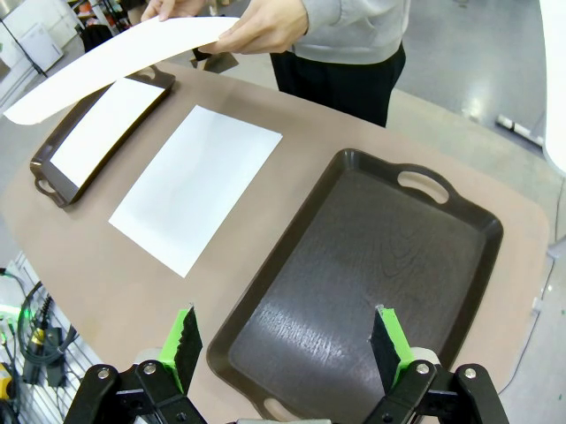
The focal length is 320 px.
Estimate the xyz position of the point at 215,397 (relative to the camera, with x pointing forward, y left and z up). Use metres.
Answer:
(0.389, 0.095, -0.247)

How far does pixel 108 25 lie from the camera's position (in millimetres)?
2156

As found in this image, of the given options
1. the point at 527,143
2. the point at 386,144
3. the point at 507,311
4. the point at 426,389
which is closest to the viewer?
the point at 426,389

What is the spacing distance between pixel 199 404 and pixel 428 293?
355 mm

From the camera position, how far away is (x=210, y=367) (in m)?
0.384

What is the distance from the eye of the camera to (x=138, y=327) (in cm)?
44.9

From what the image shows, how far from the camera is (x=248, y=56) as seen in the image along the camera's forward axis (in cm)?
202.1

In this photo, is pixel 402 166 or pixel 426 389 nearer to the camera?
pixel 426 389

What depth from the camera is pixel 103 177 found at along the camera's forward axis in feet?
1.942

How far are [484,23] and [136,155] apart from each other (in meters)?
2.836

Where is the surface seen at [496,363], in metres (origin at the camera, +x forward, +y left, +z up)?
(0.343, -0.296, -0.200)

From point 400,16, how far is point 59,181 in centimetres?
82.2

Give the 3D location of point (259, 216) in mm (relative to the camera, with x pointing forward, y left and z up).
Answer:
(494, 38, 5)

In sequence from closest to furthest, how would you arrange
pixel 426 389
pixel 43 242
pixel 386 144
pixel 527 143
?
pixel 426 389, pixel 386 144, pixel 43 242, pixel 527 143

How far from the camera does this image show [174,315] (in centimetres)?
44.9

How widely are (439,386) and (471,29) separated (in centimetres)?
280.9

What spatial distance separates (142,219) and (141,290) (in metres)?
0.129

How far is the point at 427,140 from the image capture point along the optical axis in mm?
1534

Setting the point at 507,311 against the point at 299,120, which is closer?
the point at 507,311

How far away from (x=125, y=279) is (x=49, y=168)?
424mm

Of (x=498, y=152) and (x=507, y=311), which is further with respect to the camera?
(x=498, y=152)

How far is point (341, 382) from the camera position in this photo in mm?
370

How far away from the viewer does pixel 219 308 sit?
444 millimetres
